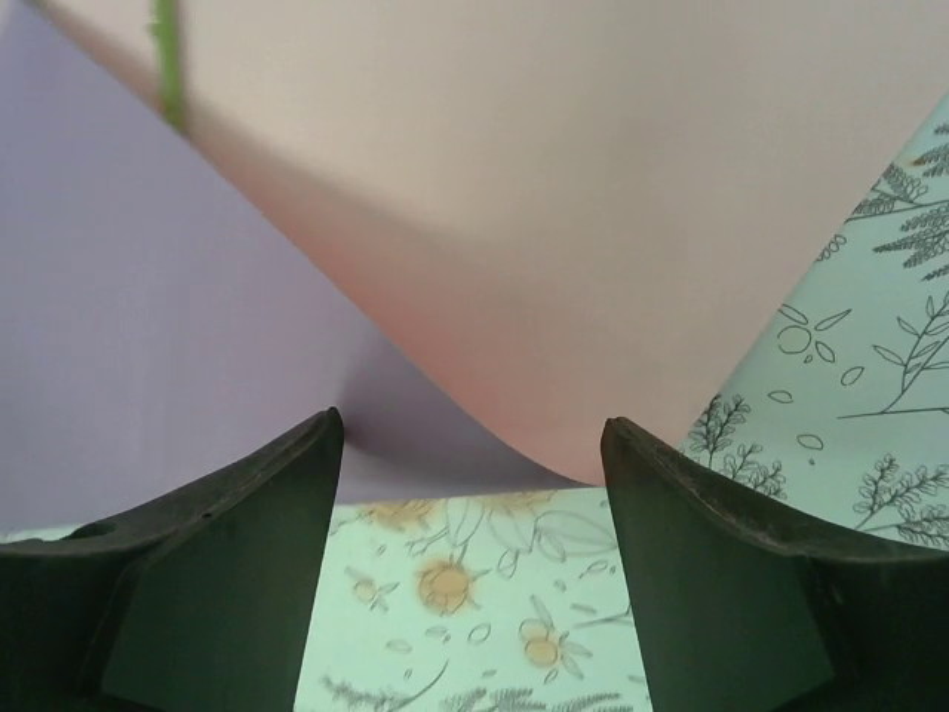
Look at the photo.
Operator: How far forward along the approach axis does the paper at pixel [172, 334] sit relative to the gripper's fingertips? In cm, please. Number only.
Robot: 5.1
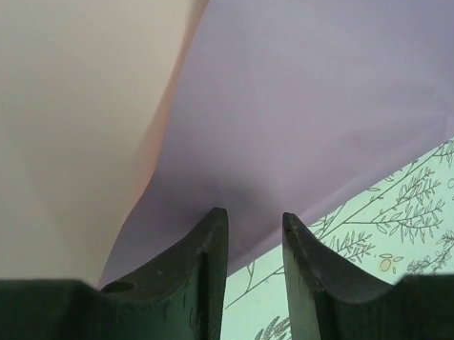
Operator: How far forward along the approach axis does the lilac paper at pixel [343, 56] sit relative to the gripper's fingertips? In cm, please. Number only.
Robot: 6.3
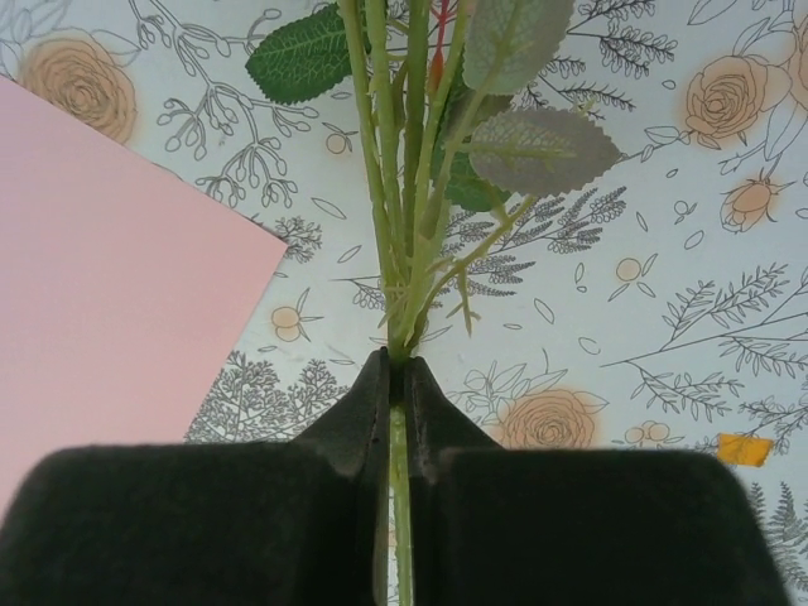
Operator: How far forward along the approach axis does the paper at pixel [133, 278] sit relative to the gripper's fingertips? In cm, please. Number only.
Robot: 4.8
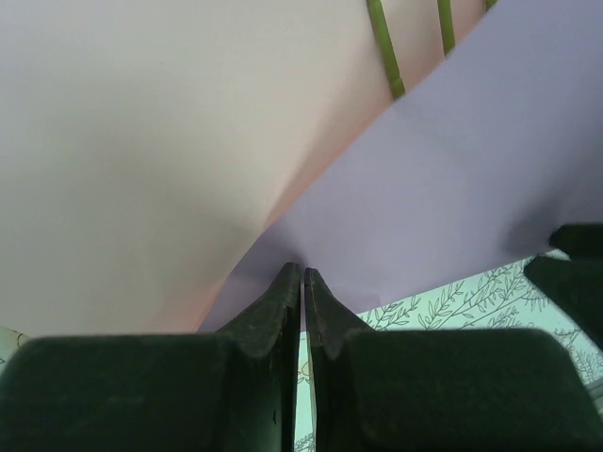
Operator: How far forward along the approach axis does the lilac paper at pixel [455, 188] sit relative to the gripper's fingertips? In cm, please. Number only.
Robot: 4.5
